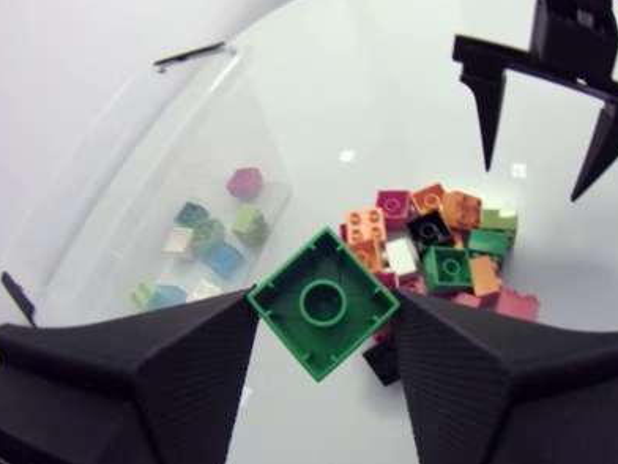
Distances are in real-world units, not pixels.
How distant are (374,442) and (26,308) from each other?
270mm

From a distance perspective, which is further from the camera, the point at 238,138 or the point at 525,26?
the point at 525,26

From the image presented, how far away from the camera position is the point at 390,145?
15.46 inches

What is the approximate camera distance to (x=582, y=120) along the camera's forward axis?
30.7 centimetres

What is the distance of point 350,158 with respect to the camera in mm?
404

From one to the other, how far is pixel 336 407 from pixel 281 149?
323 mm

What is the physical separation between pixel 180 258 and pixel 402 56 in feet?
1.426

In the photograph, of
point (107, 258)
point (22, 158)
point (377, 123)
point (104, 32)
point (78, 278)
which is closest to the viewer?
point (107, 258)

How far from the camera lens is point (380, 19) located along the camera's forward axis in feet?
1.895

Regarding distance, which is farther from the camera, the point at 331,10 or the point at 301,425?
the point at 331,10

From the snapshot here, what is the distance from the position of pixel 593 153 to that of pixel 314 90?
40.7cm

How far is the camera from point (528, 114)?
343mm

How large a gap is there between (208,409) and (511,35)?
0.598 metres

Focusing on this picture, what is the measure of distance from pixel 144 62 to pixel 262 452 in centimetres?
71.0

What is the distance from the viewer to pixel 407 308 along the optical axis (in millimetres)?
92

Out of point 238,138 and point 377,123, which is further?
point 377,123

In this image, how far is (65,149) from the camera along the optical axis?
521 millimetres

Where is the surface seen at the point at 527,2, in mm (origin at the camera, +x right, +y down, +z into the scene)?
(403, -416, 467)

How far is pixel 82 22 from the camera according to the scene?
0.478m

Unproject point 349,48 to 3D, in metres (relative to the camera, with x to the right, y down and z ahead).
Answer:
(0.067, -0.313, 0.551)

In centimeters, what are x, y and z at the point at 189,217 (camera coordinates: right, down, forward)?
(-9.2, -1.1, 26.6)

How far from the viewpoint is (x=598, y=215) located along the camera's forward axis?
0.829 feet

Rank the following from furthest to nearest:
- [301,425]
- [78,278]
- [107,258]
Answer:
[78,278]
[301,425]
[107,258]
